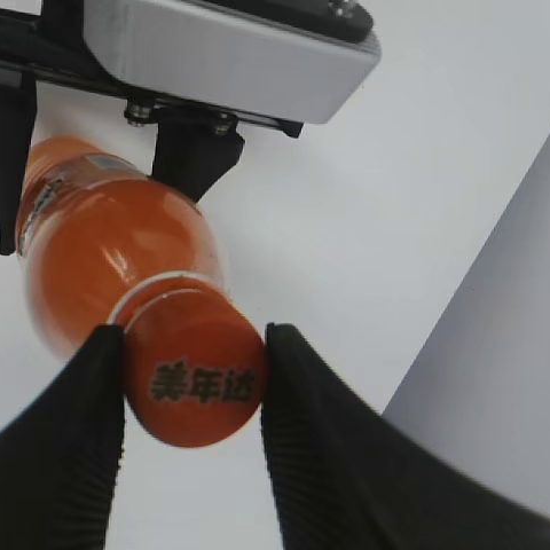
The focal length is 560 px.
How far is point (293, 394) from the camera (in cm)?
9.0
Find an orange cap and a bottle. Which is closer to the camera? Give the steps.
Orange cap: at (195, 360), depth: about 10.8 cm
Bottle: at (119, 251), depth: about 14.7 cm
Compare the depths: 10.8 < 14.7
Closer to the camera: orange cap
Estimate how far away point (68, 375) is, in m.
0.10
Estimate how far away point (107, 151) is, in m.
0.34
